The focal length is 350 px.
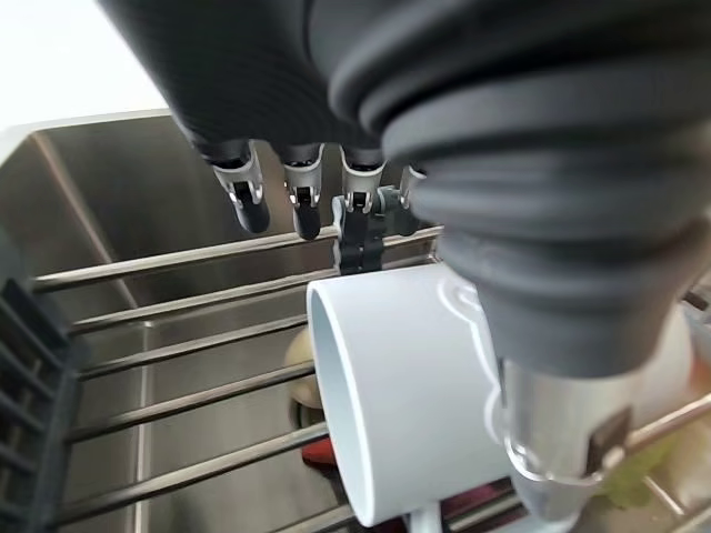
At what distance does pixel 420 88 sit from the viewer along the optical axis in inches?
2.22

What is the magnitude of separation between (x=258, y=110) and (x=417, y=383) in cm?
8.3

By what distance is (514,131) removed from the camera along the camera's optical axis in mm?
49

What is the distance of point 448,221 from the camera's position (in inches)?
2.49

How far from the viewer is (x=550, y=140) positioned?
0.05 metres

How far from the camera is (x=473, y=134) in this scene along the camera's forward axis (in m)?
0.05

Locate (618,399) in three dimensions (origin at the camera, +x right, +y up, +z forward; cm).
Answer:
(4.8, -2.1, 6.6)

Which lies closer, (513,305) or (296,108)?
(513,305)

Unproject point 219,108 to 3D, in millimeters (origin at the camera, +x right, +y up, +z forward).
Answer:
(-36, 44, 87)

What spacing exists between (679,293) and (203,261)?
242 mm

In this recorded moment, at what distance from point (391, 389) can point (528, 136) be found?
0.07 meters

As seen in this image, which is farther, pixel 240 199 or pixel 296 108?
pixel 240 199

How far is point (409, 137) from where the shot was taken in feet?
0.20

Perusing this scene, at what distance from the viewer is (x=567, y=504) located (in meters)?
0.08

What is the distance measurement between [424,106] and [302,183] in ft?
0.42

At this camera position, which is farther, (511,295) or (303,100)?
(303,100)

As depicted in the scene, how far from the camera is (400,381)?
97mm

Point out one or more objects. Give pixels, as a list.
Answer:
- white ceramic mug [412,390]
